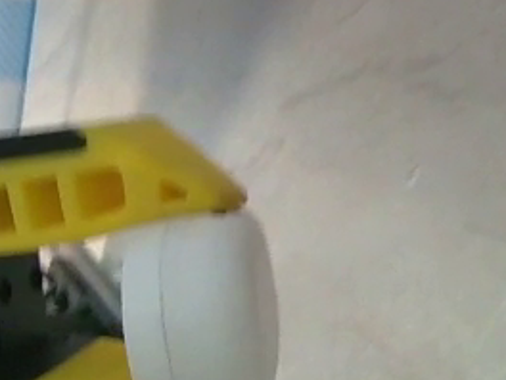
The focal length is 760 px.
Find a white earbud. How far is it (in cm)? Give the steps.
Pixel: (198, 283)
Edges: (124, 337), (275, 300)
Size in the image = √((275 − 124)² + (337 − 300)²) = 155 px
True size ≈ 3.0 cm
Depth = focal length × true size ÷ size in the image = 760 × 3.0 ÷ 155 = 14.7 cm
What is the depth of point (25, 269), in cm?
21.6
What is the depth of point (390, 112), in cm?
31.1
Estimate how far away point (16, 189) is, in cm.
16.0
